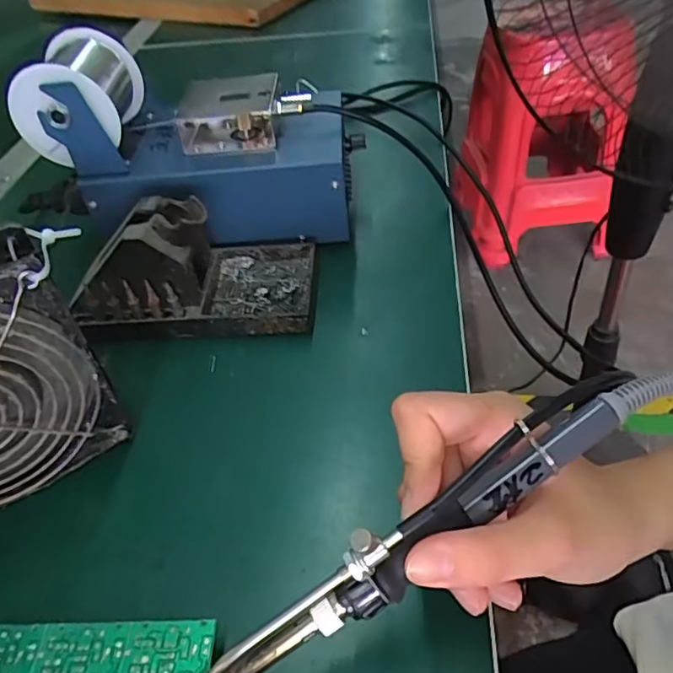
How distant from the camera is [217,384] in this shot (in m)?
0.344

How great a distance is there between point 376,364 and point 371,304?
5.3 cm

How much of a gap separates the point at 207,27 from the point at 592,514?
87.4cm

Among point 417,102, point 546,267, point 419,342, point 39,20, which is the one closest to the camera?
point 419,342

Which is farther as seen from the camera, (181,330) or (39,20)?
(39,20)

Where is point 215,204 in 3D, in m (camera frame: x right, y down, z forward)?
(-0.083, -0.091, 0.403)

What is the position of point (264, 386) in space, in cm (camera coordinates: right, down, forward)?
(-4.2, 2.9, 33.8)

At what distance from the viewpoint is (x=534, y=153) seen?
5.579 feet

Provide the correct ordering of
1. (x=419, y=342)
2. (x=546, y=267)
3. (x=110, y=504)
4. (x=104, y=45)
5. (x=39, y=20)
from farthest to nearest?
(x=546, y=267), (x=39, y=20), (x=104, y=45), (x=419, y=342), (x=110, y=504)

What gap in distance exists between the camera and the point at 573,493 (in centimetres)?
21.5

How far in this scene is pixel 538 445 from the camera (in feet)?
0.685

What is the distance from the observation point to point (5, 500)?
29.4 centimetres

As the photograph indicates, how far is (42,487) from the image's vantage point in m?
0.302

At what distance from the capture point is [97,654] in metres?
0.229

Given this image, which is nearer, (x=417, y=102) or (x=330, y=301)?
(x=330, y=301)

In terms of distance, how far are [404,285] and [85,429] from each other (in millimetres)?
216

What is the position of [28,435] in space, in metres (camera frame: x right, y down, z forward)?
(-0.147, 0.047, 0.279)

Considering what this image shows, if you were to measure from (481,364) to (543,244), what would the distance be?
424 mm

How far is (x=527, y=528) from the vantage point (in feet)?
0.656

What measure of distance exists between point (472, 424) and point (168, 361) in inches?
8.32

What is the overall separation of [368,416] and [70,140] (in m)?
0.259

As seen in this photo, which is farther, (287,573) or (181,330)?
(181,330)

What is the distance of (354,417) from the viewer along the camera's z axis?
0.322 m
